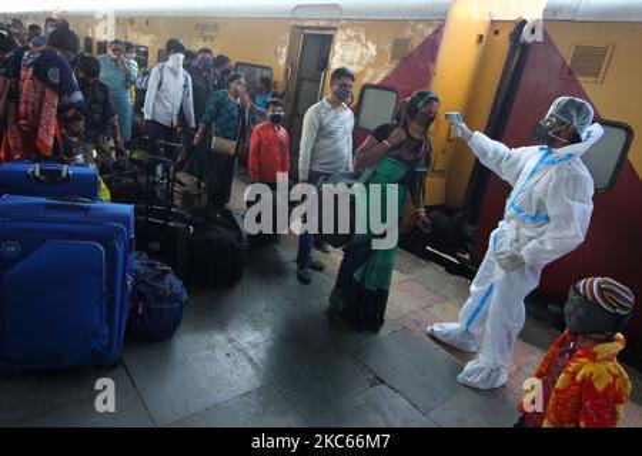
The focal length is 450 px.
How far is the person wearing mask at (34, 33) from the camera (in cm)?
839.1
